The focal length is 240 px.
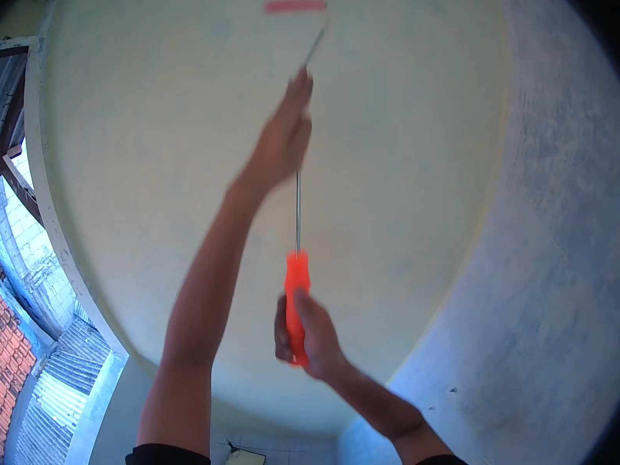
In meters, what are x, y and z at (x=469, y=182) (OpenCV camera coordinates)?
(0.398, -0.126, 0.490)

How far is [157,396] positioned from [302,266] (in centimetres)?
25.7

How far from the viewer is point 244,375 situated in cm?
81.2

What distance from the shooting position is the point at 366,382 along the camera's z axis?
0.923 ft

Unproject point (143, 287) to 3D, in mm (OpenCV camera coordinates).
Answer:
(-489, 161, 568)

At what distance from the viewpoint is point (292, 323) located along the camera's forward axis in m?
0.293

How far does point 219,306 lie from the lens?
0.908 ft

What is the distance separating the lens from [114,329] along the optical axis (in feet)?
2.358

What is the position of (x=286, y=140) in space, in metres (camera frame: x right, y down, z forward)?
(-0.026, -0.109, 0.269)

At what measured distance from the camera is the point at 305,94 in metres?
0.280

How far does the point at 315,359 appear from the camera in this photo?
27.1 centimetres

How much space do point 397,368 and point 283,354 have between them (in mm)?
754

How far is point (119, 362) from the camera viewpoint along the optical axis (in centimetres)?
71.6

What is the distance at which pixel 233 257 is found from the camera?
28.0cm

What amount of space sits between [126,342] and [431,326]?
4.037 feet
